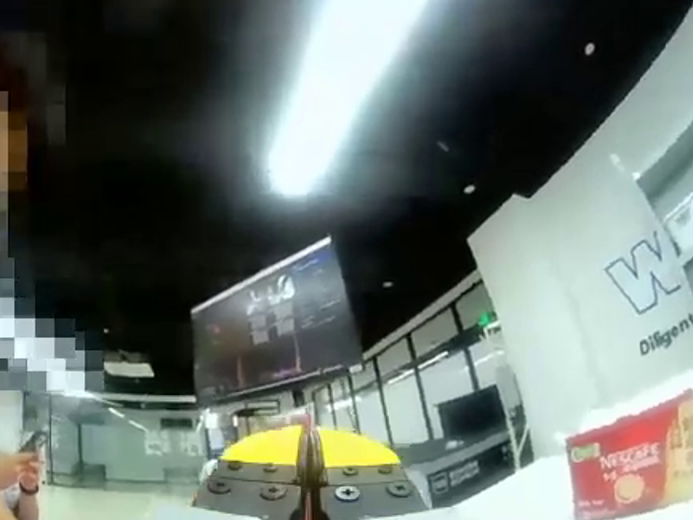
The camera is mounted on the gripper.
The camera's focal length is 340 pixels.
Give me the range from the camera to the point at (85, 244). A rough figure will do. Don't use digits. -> Two hundred twenty centimetres.
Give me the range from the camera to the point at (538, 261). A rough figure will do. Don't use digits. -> Two hundred fifty-one centimetres.
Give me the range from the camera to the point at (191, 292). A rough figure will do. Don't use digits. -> Three hundred two centimetres.
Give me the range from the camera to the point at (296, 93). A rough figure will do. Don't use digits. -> One hundred sixty-two centimetres.
